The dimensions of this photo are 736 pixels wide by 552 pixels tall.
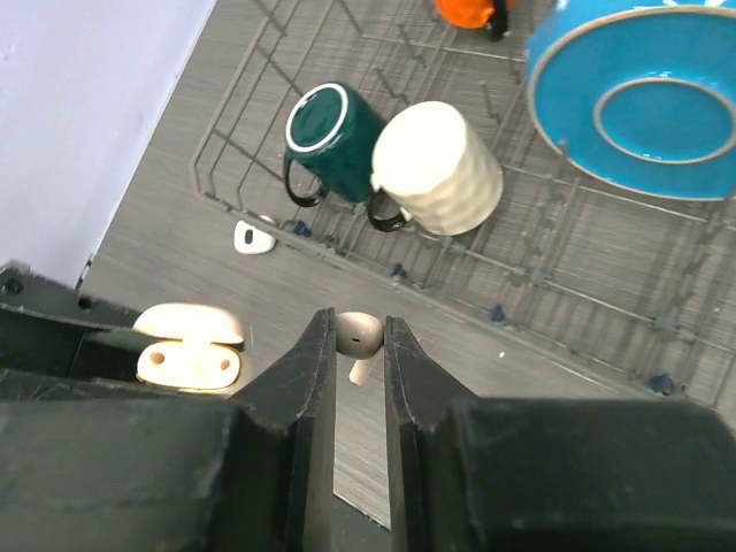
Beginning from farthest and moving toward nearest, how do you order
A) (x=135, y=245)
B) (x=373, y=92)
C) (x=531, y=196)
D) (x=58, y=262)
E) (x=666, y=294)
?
(x=58, y=262) > (x=135, y=245) > (x=373, y=92) > (x=531, y=196) > (x=666, y=294)

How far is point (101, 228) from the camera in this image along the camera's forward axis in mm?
726

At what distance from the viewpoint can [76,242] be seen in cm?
69.9

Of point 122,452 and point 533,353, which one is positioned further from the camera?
point 533,353

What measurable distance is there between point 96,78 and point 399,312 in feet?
1.861

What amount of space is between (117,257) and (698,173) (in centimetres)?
67.0

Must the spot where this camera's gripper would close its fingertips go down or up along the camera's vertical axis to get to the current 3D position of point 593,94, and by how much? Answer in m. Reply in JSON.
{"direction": "up", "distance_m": 0.133}

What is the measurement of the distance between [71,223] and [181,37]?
13.73 inches

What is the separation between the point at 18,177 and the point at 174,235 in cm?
22.8

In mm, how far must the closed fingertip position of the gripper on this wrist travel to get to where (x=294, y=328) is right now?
361

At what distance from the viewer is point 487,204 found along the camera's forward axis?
38.2 cm

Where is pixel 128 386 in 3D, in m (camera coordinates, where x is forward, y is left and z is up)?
(0.219, 0.119, -0.055)

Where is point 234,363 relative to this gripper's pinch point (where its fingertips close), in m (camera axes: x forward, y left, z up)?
(0.067, 0.063, -0.025)

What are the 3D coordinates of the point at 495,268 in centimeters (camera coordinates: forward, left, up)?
(43.1, -12.0, 0.7)

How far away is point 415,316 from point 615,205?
0.210 metres

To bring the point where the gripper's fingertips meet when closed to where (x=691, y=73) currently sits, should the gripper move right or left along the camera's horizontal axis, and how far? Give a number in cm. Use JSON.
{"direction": "right", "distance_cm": 17.5}

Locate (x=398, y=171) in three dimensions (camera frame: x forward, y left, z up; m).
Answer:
(0.355, -0.023, 0.082)

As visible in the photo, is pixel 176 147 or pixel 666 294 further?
pixel 176 147

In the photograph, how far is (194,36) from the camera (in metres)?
0.752

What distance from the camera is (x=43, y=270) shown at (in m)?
0.670

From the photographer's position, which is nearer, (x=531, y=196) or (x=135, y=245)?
(x=531, y=196)

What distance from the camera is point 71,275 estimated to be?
708 mm

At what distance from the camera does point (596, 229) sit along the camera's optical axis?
40.4 cm

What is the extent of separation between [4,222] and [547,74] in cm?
69.5

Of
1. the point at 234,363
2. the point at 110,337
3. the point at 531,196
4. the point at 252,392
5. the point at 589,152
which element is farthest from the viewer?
the point at 531,196

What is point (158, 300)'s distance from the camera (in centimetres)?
58.6

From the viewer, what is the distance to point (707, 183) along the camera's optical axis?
303mm
